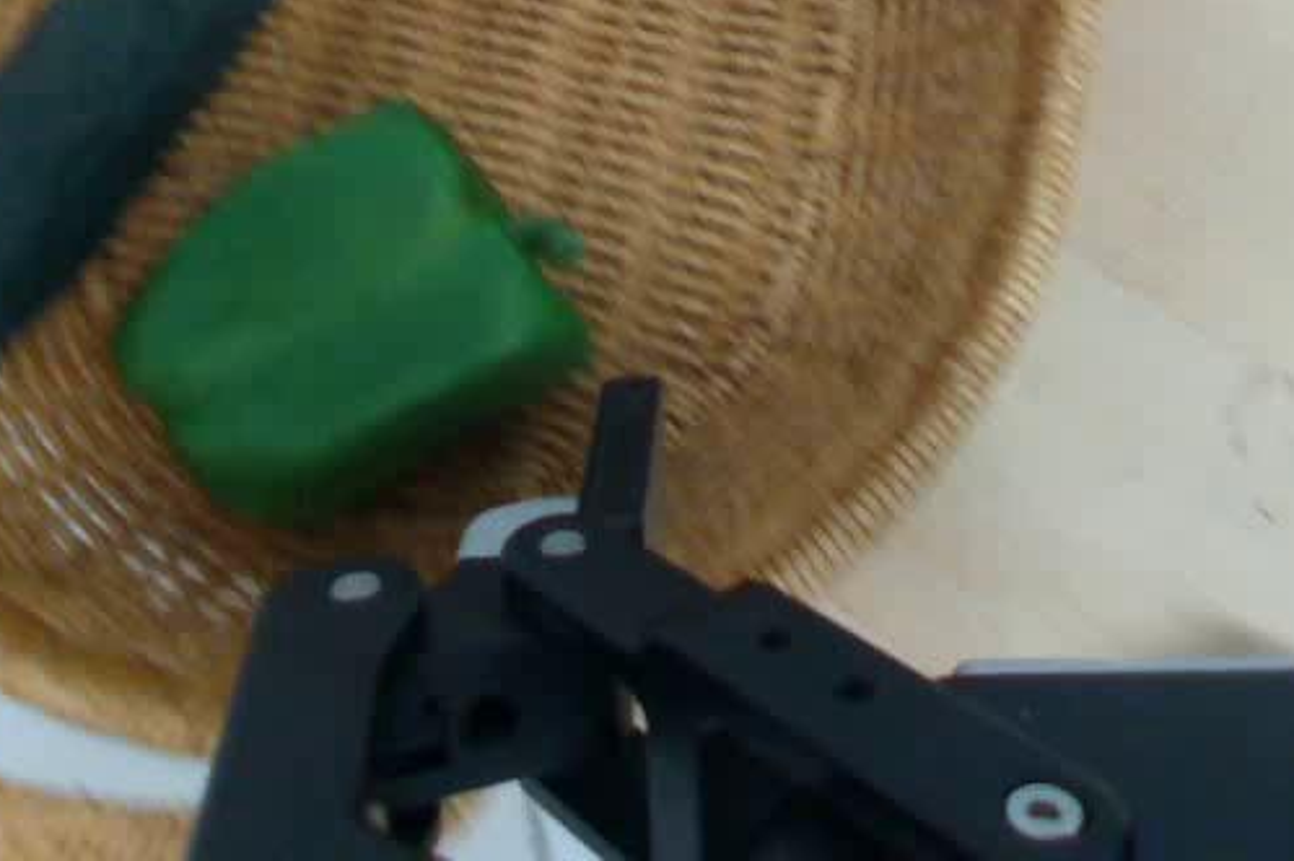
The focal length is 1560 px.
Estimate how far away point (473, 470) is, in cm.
33.9
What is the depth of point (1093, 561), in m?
0.336
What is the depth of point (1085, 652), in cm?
33.2
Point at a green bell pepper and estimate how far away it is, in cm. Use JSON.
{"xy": [346, 309], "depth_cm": 28.7}
